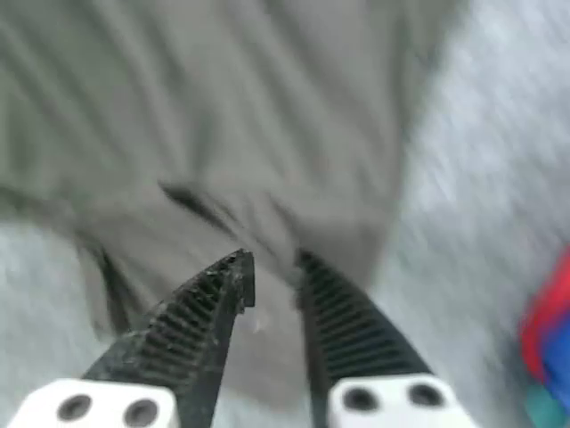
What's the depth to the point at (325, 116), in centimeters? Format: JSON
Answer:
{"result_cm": 16.9}
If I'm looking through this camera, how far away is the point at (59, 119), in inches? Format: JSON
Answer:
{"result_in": 6.5}
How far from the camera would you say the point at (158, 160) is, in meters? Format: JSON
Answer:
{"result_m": 0.170}
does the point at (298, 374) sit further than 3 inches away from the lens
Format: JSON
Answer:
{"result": true}
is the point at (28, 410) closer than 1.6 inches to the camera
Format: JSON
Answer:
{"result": false}
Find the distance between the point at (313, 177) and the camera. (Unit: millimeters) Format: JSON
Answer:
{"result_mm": 173}
